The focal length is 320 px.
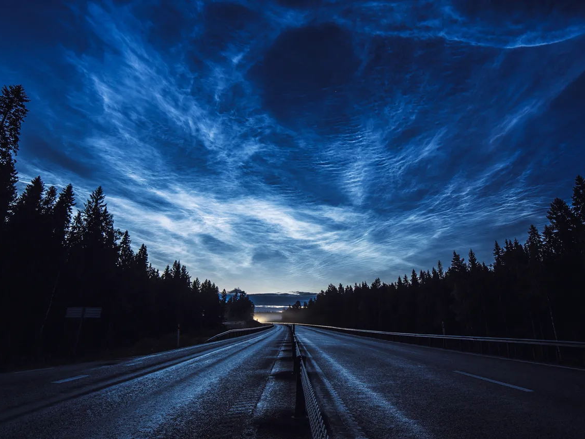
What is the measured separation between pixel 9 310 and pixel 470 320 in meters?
66.2

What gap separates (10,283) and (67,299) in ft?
37.9

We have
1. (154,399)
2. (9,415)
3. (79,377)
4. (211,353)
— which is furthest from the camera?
(211,353)

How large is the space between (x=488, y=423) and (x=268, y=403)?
11.9 feet

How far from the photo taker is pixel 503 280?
59.7 meters

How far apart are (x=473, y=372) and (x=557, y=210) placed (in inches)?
2082

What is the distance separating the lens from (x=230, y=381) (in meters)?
8.63

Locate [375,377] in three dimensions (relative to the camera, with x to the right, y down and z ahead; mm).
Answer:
(2332, 4391, 8811)

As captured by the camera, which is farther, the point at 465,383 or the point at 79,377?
the point at 79,377

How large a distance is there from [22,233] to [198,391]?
107 ft

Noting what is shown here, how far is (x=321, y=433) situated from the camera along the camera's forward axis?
2609 mm

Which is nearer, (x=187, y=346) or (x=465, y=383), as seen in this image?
(x=465, y=383)

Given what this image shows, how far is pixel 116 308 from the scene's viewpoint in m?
44.9

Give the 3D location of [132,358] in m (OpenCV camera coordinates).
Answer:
(-7.66, 6.67, 15.71)

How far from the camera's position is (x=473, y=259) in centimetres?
6944

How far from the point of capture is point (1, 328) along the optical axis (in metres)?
28.8

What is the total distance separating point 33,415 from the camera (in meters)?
5.23

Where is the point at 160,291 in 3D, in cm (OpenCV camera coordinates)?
(-3072, 1692, 7636)

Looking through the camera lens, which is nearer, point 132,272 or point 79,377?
point 79,377

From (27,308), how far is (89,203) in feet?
53.9

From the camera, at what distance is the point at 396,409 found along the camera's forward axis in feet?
17.8

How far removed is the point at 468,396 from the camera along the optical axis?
6.20 m

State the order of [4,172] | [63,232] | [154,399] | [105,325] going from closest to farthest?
[154,399] → [4,172] → [63,232] → [105,325]
